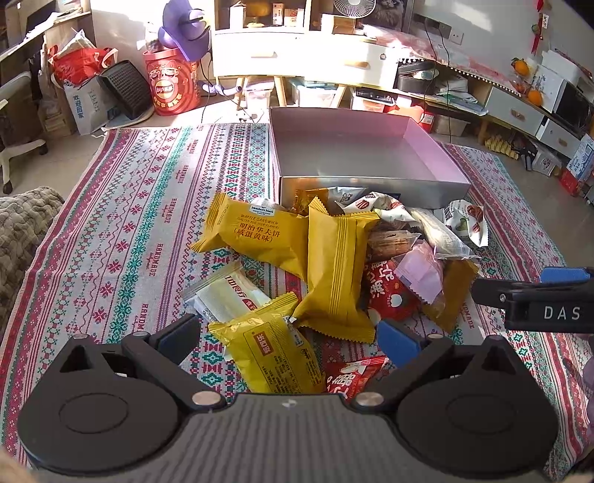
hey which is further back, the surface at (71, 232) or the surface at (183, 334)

surface at (71, 232)

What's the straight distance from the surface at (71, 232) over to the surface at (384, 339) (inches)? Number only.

13.9

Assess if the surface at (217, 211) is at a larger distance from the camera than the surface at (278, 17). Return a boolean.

false

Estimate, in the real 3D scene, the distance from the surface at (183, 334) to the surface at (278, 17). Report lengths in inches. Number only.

51.7

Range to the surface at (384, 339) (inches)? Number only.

4.7

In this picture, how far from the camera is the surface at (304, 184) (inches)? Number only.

10.9

